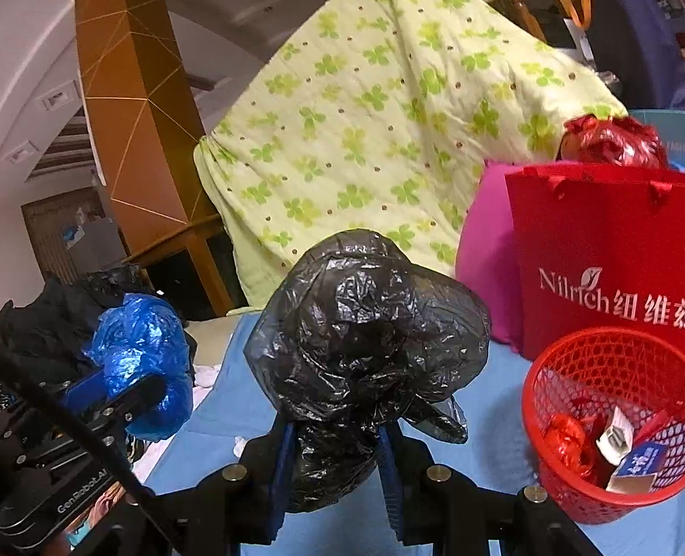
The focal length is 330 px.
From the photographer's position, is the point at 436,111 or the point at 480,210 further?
the point at 436,111

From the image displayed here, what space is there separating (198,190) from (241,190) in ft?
0.633

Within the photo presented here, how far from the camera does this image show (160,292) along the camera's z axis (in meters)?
1.163

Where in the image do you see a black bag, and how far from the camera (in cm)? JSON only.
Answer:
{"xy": [364, 337], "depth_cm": 10.1}

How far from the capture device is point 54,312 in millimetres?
717

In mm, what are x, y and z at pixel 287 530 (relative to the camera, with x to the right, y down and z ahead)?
(-71, 326, 326)

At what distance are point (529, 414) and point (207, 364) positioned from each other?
0.896 meters

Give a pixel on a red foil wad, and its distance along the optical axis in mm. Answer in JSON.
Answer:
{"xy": [565, 441], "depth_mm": 274}

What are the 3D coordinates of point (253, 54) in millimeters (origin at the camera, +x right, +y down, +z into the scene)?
(-998, -2680, 3082)

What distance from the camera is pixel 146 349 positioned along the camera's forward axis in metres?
0.175

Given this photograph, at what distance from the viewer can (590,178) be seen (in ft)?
1.198

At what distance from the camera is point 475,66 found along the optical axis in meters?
0.666

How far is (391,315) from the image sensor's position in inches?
4.02

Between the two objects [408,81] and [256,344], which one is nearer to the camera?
[256,344]

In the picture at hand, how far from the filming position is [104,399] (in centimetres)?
17.3

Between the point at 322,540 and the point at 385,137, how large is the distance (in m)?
1.143

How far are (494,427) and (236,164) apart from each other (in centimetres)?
122.8

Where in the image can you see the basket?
(618, 422)

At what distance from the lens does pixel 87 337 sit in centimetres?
71.5

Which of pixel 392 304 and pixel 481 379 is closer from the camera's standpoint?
pixel 392 304
